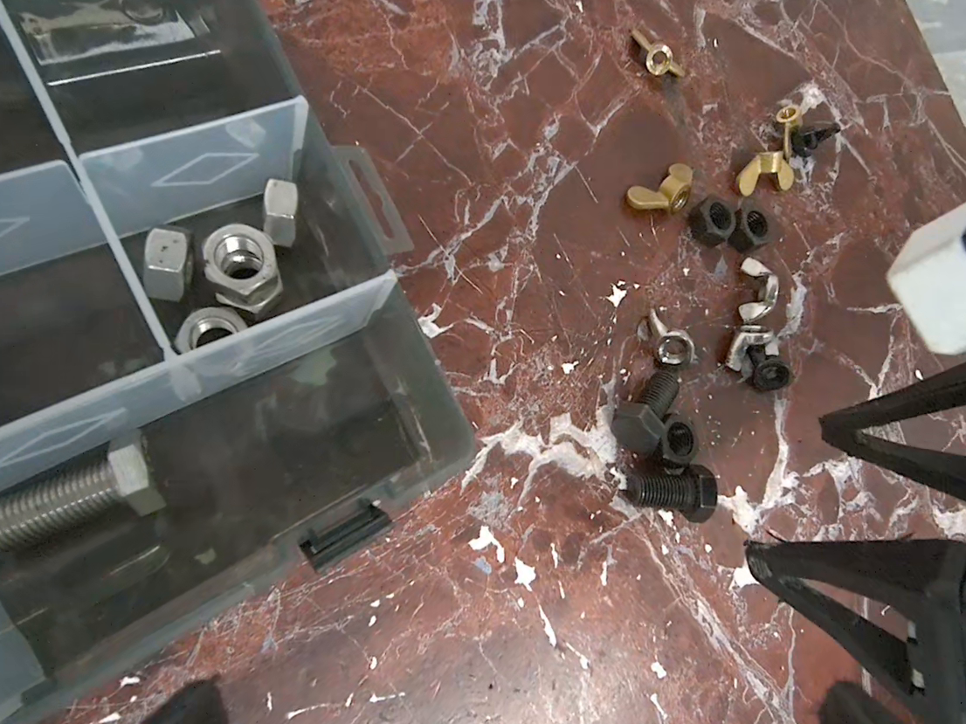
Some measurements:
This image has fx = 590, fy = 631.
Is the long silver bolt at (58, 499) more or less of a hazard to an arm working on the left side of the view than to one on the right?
more
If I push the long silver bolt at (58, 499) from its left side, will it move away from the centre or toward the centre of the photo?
toward the centre
